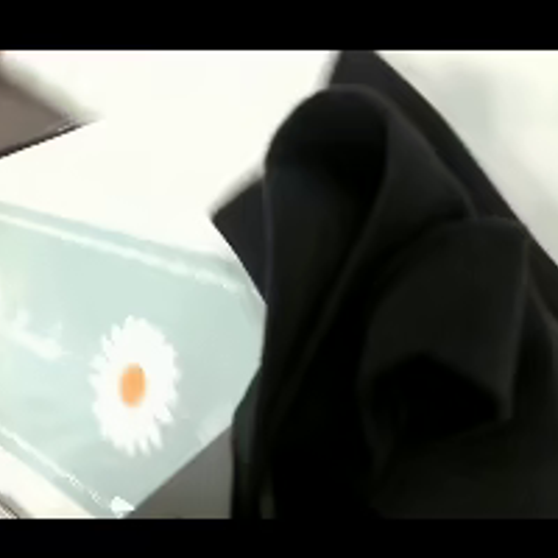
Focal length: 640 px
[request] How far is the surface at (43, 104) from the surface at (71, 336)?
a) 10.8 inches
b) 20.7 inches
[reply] a) 10.8 inches
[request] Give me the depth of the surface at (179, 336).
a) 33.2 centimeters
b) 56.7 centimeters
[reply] b) 56.7 centimeters
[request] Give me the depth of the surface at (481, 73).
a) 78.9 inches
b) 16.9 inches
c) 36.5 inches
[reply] b) 16.9 inches
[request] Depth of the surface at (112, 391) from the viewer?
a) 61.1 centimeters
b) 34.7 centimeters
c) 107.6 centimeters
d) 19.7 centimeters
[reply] a) 61.1 centimeters
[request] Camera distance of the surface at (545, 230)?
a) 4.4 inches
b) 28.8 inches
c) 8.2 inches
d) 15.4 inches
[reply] d) 15.4 inches
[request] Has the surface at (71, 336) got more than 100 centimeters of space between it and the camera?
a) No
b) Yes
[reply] a) No
